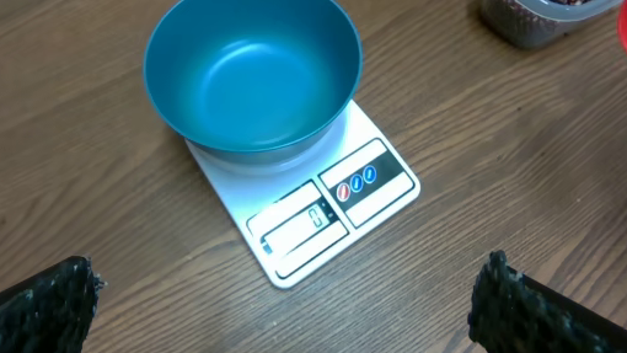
Estimate the distance between the fingertips and the round blue button at pixel (369, 174). No need to be exact.
=> 263 millimeters.
In a straight line, how far is the blue bowl at pixel (255, 55) from the fingertips? No need to be exact.
=> 306 millimeters.
How far do I shift left or right to line up with the white scale at pixel (306, 203)? No need to be exact.
=> Right 14 millimeters.
how far left or right do the fingers have to go to be in line with the red button at pixel (342, 192)
No need to be exact.
=> Right 45 millimeters.
How far is the white scale at pixel (306, 203) in front of your fingers, counting only the direction they point? No need to be exact.
=> 208 millimeters.
